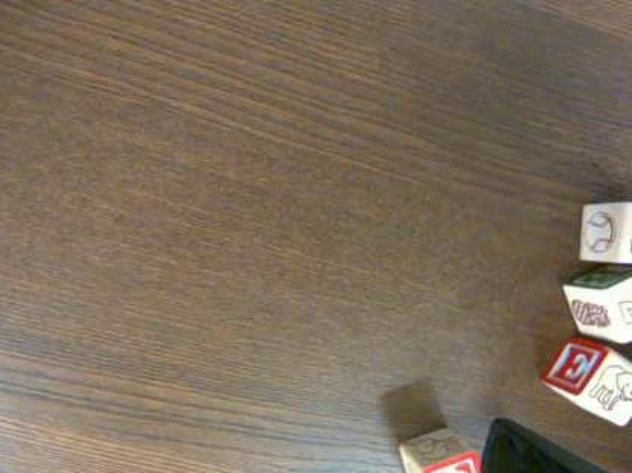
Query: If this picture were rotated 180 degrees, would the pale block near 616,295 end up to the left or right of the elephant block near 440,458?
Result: left
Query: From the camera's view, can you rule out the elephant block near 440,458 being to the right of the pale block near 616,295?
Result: yes
